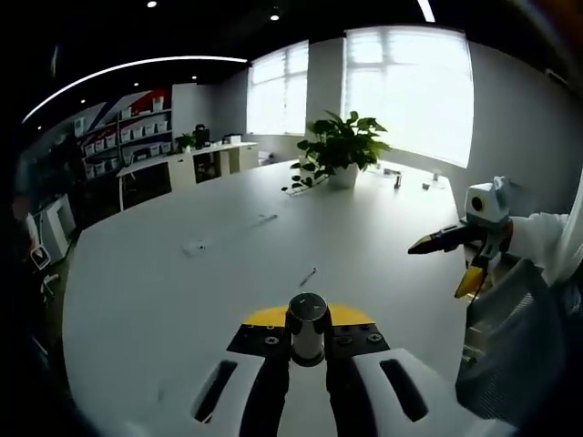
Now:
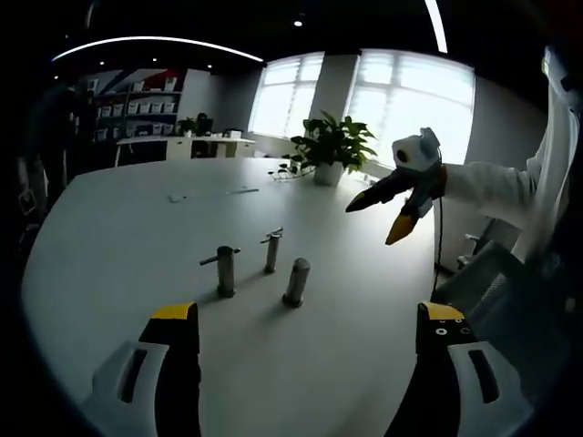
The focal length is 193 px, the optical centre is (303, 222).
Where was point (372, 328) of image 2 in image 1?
hidden
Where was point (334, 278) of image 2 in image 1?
[379, 321]
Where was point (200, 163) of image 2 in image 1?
[208, 190]
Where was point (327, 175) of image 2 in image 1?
[342, 177]
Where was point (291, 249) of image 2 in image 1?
[331, 296]
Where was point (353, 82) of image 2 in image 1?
[345, 65]
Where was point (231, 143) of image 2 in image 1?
[233, 149]
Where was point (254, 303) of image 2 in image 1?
[311, 371]
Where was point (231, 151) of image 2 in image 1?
[235, 157]
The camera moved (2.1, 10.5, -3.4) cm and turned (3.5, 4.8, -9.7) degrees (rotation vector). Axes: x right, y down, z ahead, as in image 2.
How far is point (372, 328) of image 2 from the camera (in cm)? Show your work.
In image 1: hidden, so can't triangulate
Depth by eye ≈ 21.7 cm
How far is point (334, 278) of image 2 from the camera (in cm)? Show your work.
In image 1: (379, 321)
Lens distortion: too large to triangulate
Depth by eye ≈ 30.3 cm
